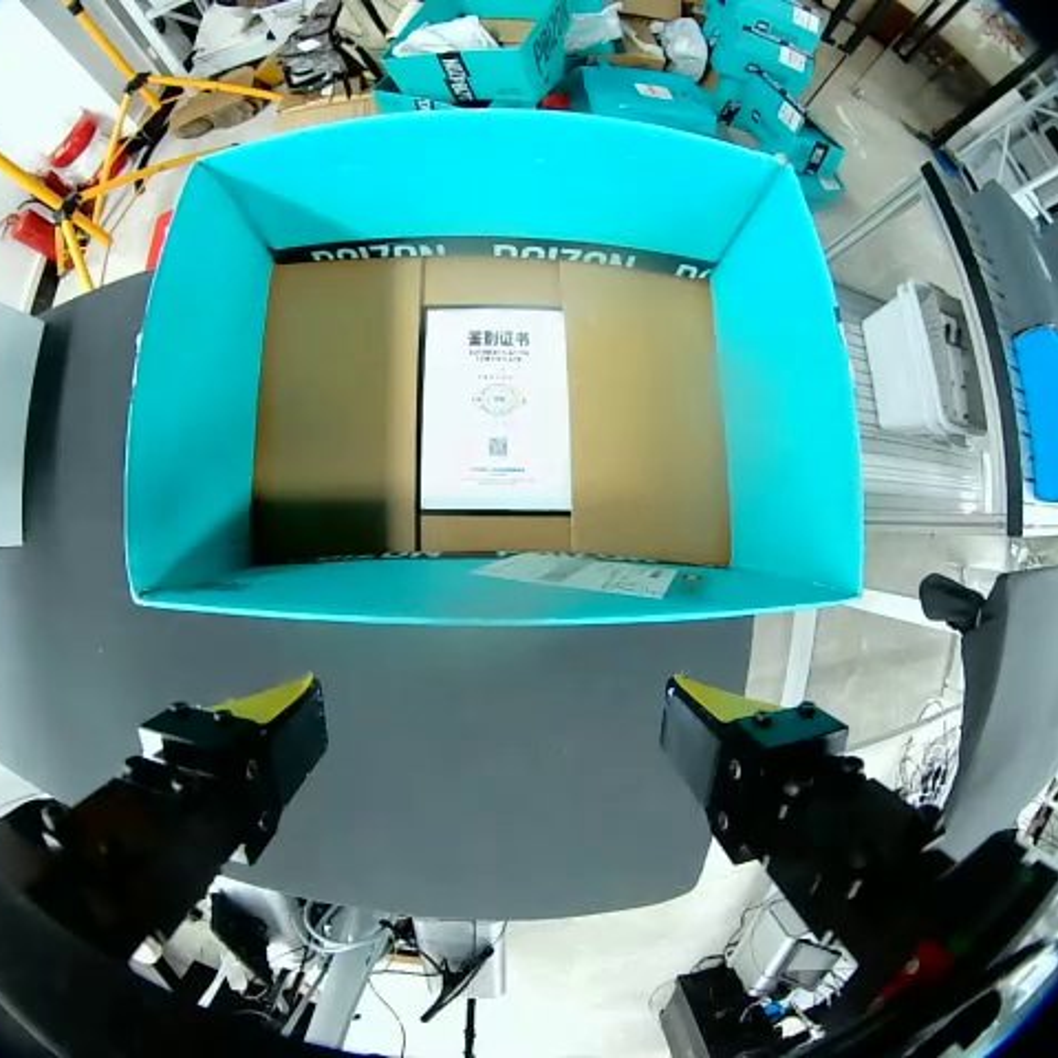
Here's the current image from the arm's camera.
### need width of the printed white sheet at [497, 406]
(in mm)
113 millimeters

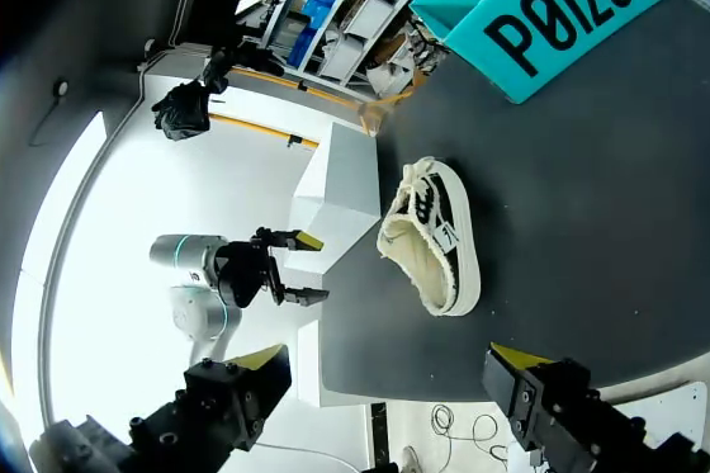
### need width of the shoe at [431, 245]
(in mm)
134 millimeters

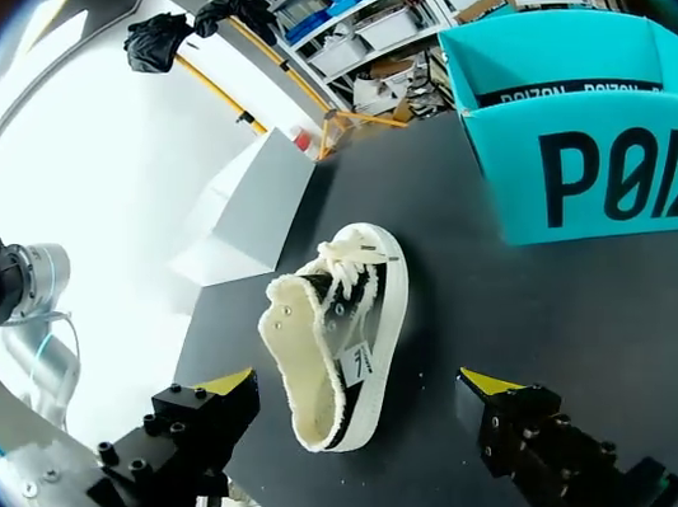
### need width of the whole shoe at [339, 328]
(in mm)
132 millimeters

